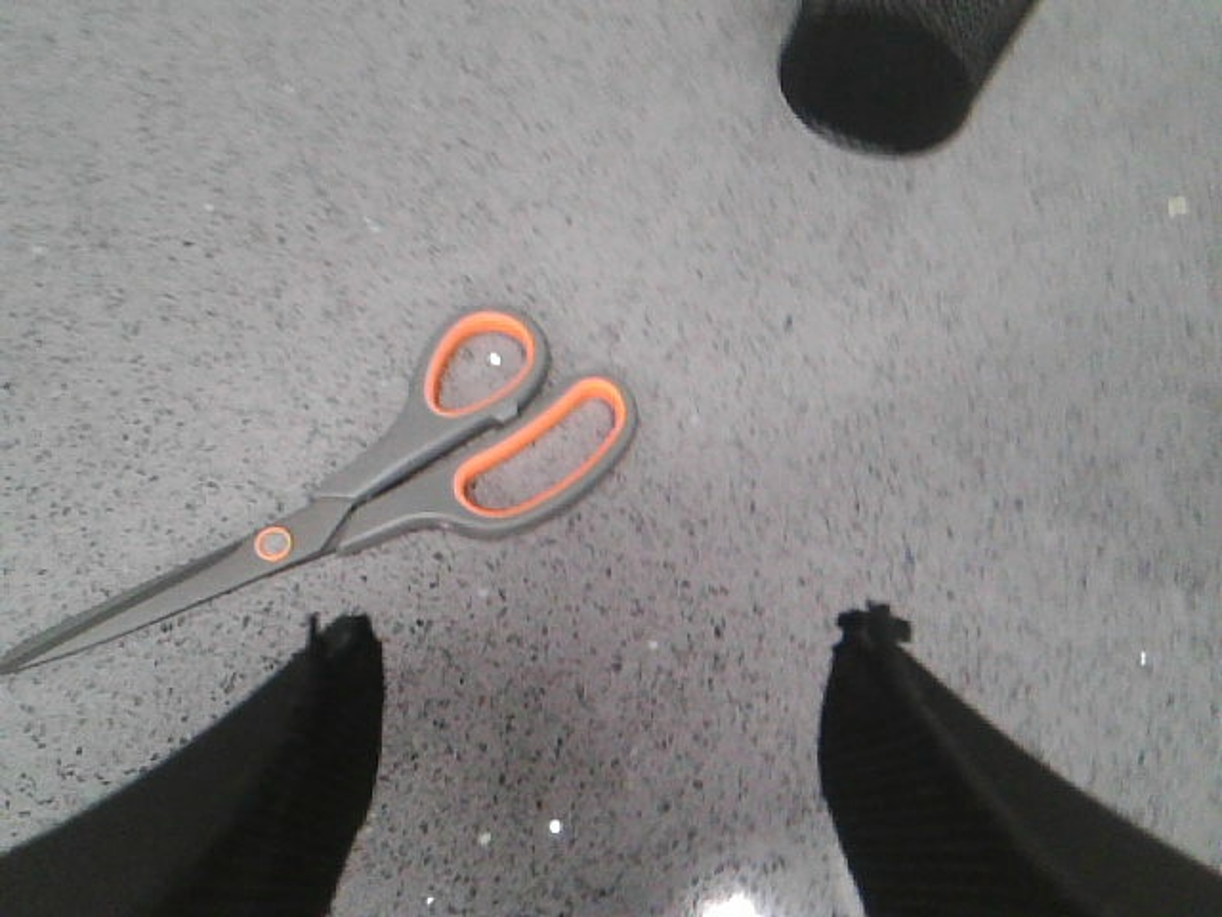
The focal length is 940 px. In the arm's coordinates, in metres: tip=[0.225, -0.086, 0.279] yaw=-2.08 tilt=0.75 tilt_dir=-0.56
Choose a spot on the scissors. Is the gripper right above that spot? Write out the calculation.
Scissors: pixel (405, 486)
Spot straight below the gripper: (561, 760)
Gap right in the picture ≈ -0.052 m
Gap up in the picture ≈ 0.079 m
Picture right, in the arm's axes = (cos(yaw), sin(yaw)) = (cos(-2.08), sin(-2.08)) = (-0.487, -0.873)
Picture up, in the arm's axes = (-sin(yaw), cos(yaw)) = (0.873, -0.487)
Move = gap right · picture right + gap up · picture up = -0.052 · (-0.487, -0.873) + 0.079 · (0.873, -0.487) = (0.094, 0.007) m
Goal = tip + move = (0.225, -0.086) + (0.094, 0.007) = (0.319, -0.079) m
Length of the move = √(0.094² + 0.007²) = 0.094 m
Lined up (within 0.02 m)? 0.094 ≥ 0.02, so no
